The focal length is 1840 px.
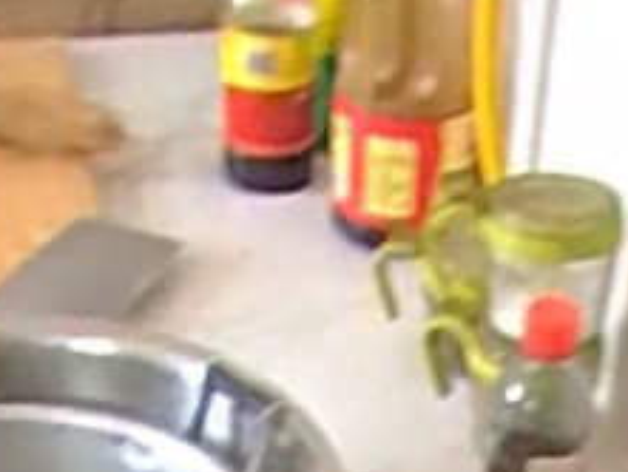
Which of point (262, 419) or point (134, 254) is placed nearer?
point (262, 419)

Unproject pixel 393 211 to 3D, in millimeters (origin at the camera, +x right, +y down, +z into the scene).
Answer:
(64, -19, 1486)

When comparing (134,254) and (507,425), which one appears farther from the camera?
(134,254)

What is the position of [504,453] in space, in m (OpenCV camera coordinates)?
(0.112, 0.127, 1.072)

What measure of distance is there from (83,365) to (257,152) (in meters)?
0.519

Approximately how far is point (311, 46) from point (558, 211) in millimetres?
440

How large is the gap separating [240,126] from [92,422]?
1.719 feet

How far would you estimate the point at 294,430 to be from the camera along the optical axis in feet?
3.244

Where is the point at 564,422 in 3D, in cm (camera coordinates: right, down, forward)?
(14.4, 10.7, 104.8)

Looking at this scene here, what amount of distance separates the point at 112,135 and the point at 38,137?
0.062 metres

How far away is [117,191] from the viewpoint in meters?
1.584

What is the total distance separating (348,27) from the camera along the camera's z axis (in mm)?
1401

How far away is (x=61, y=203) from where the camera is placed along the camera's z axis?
1598 millimetres

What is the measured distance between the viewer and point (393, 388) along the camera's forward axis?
4.225 feet

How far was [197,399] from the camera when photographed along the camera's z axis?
1037mm

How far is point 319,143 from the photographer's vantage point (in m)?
1.554

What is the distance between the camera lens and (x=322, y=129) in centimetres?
154.3

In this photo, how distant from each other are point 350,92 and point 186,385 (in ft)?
1.487

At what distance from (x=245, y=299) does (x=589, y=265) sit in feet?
1.293

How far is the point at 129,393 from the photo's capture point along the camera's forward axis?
106.0 cm

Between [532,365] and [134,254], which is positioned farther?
[134,254]
